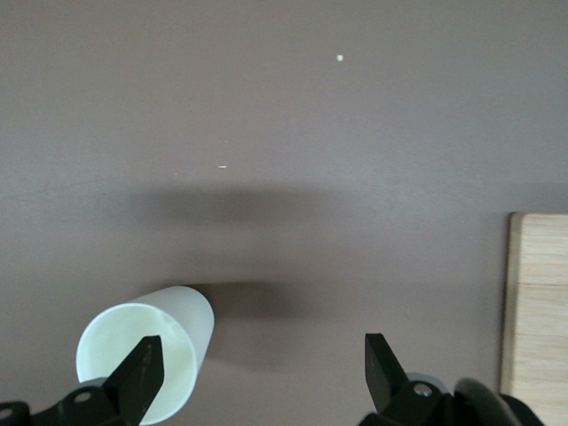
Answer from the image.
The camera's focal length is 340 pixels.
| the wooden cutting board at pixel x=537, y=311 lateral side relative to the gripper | right |
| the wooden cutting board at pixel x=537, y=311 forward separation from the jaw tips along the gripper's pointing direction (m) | 0.085 |
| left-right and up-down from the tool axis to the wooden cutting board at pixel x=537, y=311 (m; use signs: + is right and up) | (0.198, -0.022) |
